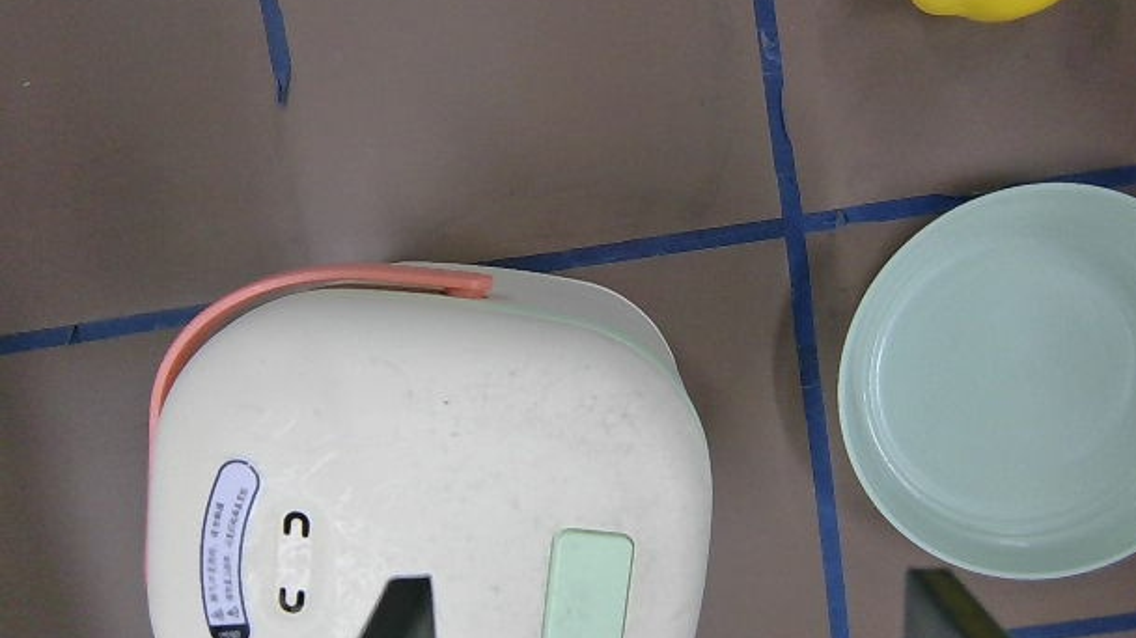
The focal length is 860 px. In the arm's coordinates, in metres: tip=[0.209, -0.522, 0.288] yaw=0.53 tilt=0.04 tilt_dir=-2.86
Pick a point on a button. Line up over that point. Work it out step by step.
Button: at (588, 592)
Going straight down, the gripper lands at: (655, 439)
Offset right in the image ≈ -0.022 m
Offset up in the image ≈ -0.049 m
Image right, in the arm's axes = (cos(yaw), sin(yaw)) = (cos(0.53), sin(0.53)) = (0.863, 0.506)
Image up, in the arm's axes = (-sin(yaw), cos(yaw)) = (-0.506, 0.863)
Move = offset right · image right + offset up · image up = -0.022 · (0.863, 0.506) + (-0.049) · (-0.506, 0.863) = (0.006, -0.053) m
New position = tip + move = (0.209, -0.522) + (0.006, -0.053) = (0.215, -0.575) m
Distance to move = √(0.006² + (-0.053)²) = 0.053 m
Lined up before moving (within 0.02 m)? 0.053 ≥ 0.02, so no
